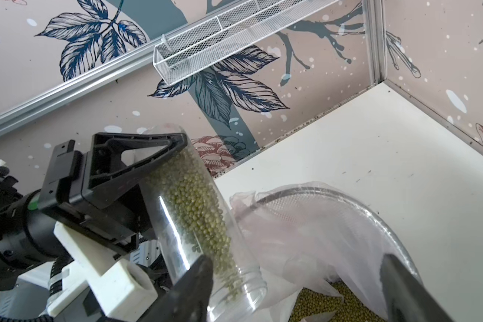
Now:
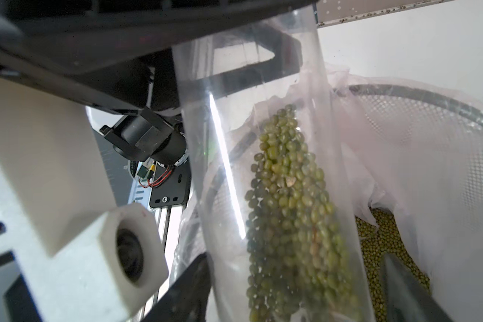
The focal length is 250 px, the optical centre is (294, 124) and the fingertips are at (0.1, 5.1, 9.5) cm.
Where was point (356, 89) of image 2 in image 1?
[263, 201]
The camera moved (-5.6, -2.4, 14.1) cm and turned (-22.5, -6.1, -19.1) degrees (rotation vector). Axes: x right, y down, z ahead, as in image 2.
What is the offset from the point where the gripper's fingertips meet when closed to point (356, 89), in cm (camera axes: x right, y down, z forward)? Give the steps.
Match in image 1: (263, 201)
Lens distortion: small
Without the rotation = (263, 201) rotated by (22.5, 6.1, 19.1) degrees = (284, 93)
Parallax in x = 284 - 356 = -72 px
Pixels from centre = 284 - 294 = -10 px
Depth = (focal length × move right - pixels from centre × move ahead) / parallax = (250 × (-5.6) - (-10) × 14.1) / (-72) = (-1400 - (-141)) / (-72) = -1259 / (-72) = 17.5 cm
Right of the camera ≈ 4.3 cm
Down from the camera ≈ -2.2 cm
Offset = (right, down, depth) - fingertips = (4.3, -2.2, 17.5) - (0.1, 5.1, 9.5) = (4.2, -7.3, 8.0) cm
Between the fingers? no
